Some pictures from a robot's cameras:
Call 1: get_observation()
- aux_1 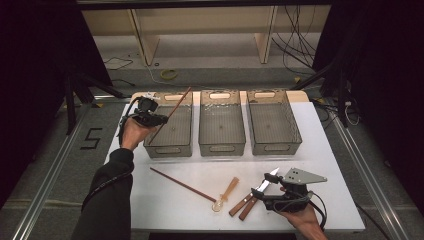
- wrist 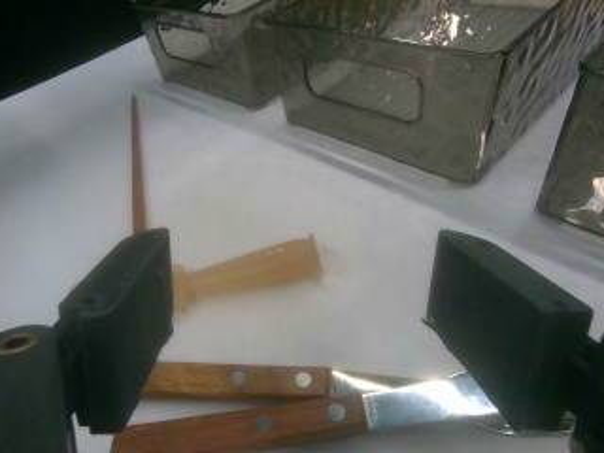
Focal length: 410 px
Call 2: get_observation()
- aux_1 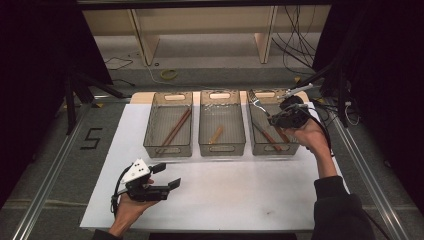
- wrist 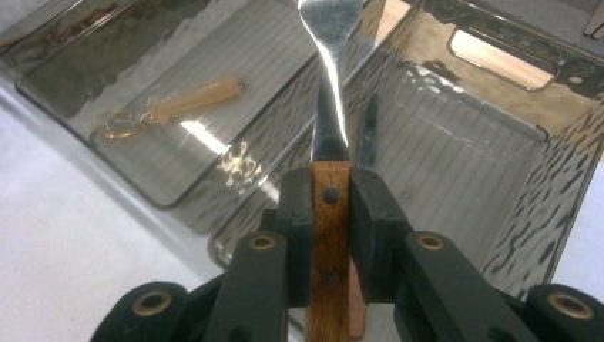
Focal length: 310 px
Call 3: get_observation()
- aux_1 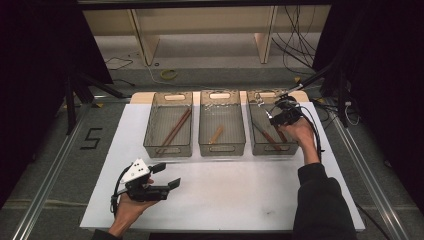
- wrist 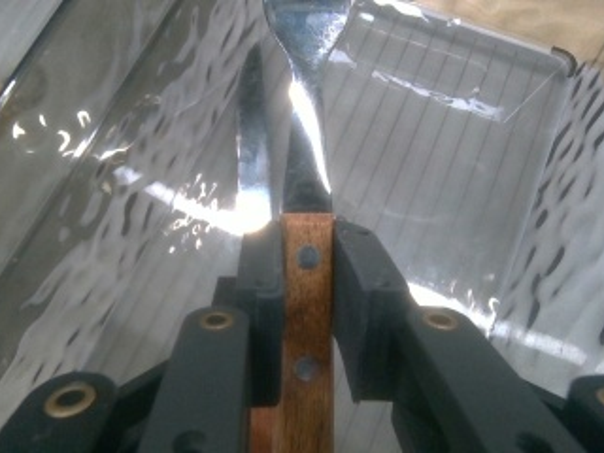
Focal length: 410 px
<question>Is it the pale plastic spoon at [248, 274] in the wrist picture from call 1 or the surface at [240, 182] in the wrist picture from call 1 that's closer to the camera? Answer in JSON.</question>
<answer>{"value": "pale plastic spoon at [248, 274] in the wrist picture from call 1"}</answer>
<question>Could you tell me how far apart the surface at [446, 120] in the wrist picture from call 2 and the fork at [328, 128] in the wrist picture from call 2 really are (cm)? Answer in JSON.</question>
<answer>{"value_cm": 23.4}</answer>
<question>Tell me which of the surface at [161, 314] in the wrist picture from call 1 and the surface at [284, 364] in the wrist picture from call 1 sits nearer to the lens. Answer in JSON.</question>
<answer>{"value": "surface at [161, 314] in the wrist picture from call 1"}</answer>
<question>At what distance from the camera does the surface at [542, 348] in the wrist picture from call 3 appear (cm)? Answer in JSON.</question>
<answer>{"value_cm": 13.6}</answer>
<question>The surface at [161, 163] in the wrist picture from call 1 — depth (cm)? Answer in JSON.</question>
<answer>{"value_cm": 30.4}</answer>
